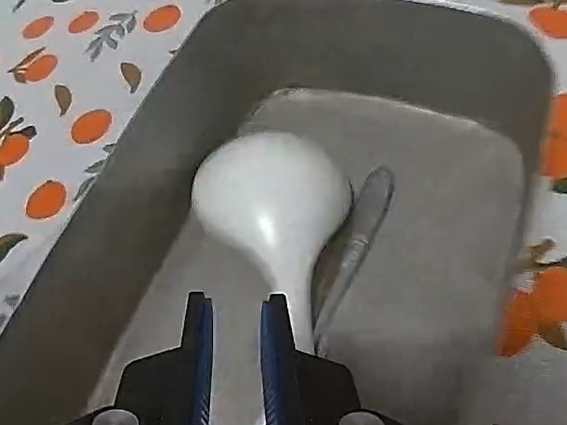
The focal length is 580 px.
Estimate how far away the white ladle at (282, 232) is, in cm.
19.2
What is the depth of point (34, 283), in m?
0.16
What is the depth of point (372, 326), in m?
0.18
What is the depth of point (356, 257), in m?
0.19
